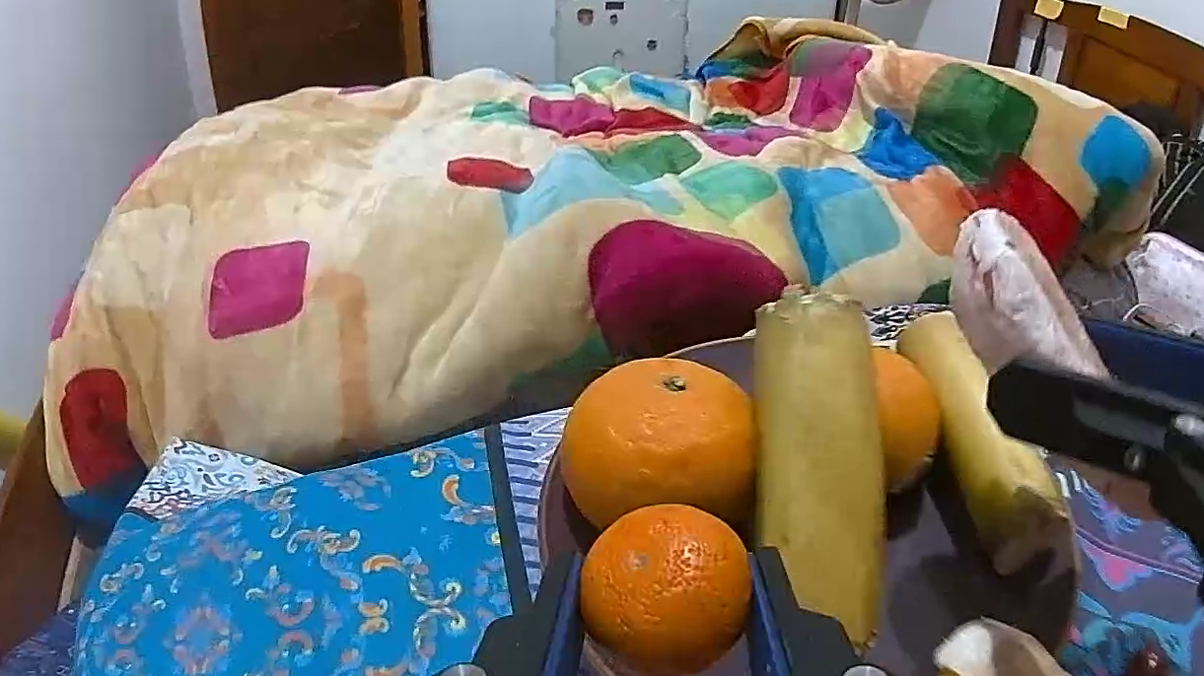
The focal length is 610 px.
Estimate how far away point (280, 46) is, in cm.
169.6
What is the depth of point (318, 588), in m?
0.185
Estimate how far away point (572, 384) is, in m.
0.418
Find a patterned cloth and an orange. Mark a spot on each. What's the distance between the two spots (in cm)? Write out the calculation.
Patterned cloth: pixel (322, 277), depth: about 38.8 cm
Orange: pixel (663, 584), depth: about 9.9 cm
Difference across the image: about 28.5 cm
Depth difference = 38.8 - 9.9 = 28.9 cm
Total distance = sqrt(difference across the image^2 + depth difference^2) = sqrt(28.5^2 + 28.9^2) = 40.6 cm
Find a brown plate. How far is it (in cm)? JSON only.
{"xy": [942, 579], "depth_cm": 19.2}
